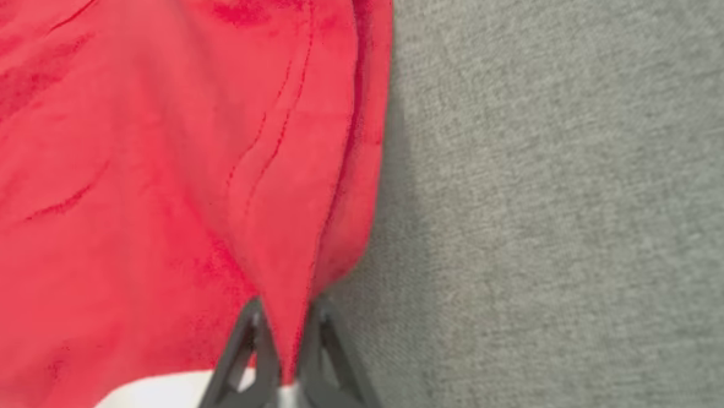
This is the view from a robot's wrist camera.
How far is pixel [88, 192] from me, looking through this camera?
Its depth is about 175 mm.
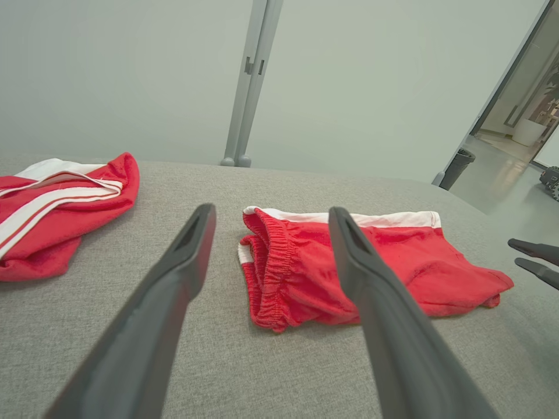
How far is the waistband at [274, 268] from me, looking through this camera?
Its depth is about 208 mm.
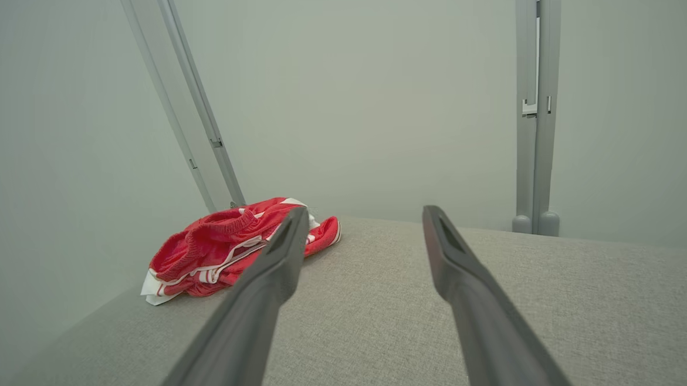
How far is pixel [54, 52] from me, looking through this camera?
Its depth is about 672 mm.
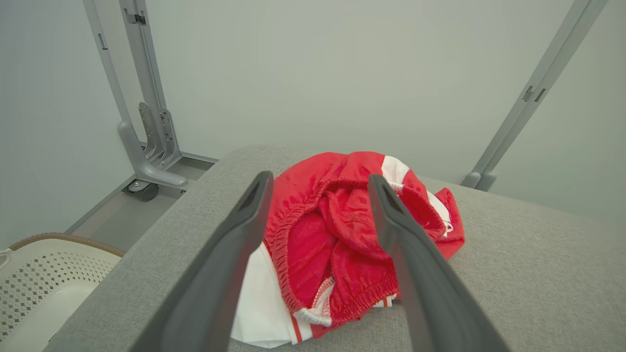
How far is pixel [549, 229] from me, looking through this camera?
Its depth is about 329 mm.
